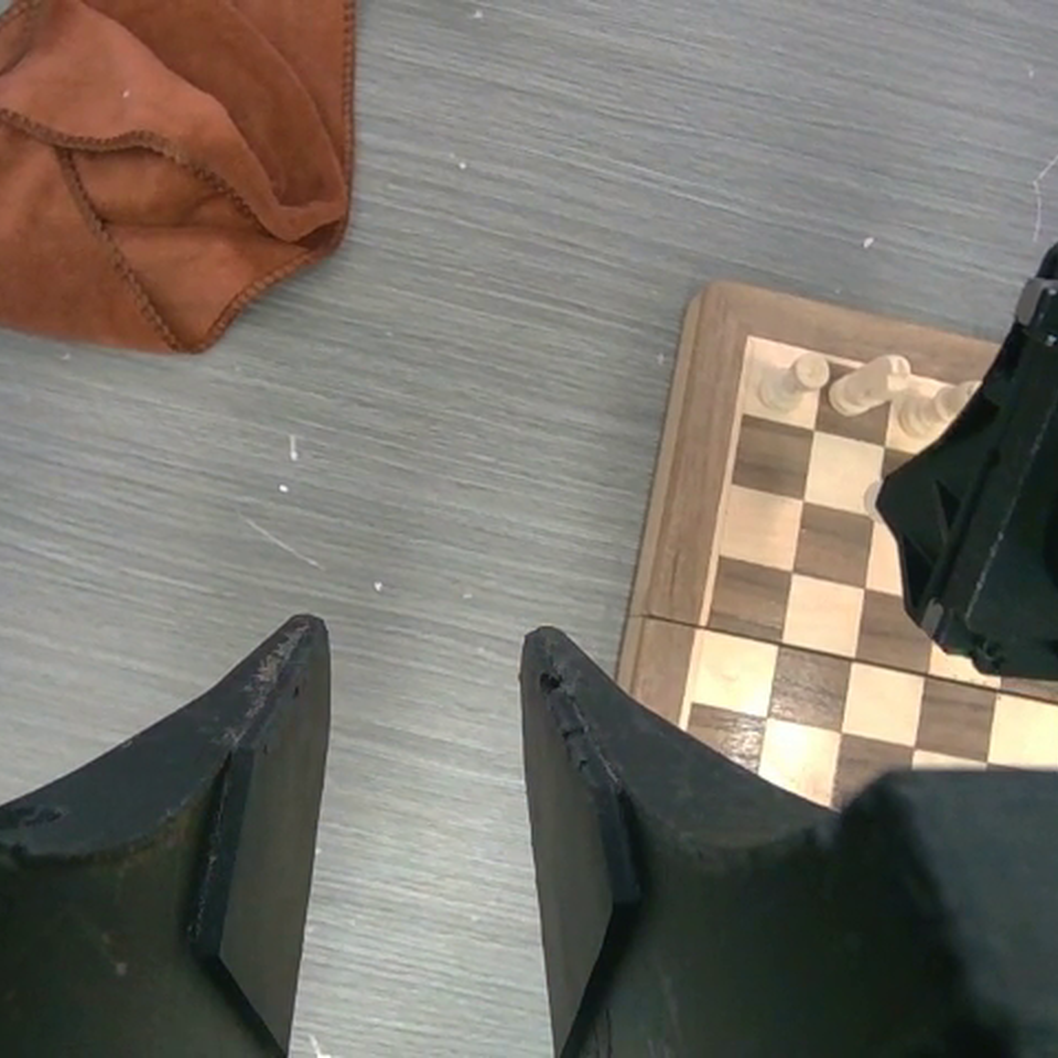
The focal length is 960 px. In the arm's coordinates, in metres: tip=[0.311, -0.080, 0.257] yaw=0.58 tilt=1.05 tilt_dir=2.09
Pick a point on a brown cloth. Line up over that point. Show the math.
Brown cloth: pixel (120, 155)
Where the gripper would land: (369, 680)
Error right in the image: about -0.097 m
Error up in the image: about 0.194 m
Image right, in the arm's axes = (cos(yaw), sin(yaw)) = (cos(0.58), sin(0.58)) = (0.836, 0.548)
Image up, in the arm's axes = (-sin(yaw), cos(yaw)) = (-0.548, 0.836)
Move = error right * image right + error up * image up = -0.097 * (0.836, 0.548) + 0.194 * (-0.548, 0.836) = (-0.187, 0.109) m
New position = tip + move = (0.311, -0.080) + (-0.187, 0.109) = (0.124, 0.029) m
Distance to move = sqrt((-0.187)^2 + 0.109^2) = 0.216 m
Lined up to begin with (within 0.02 m)? 0.216 >= 0.02, so no
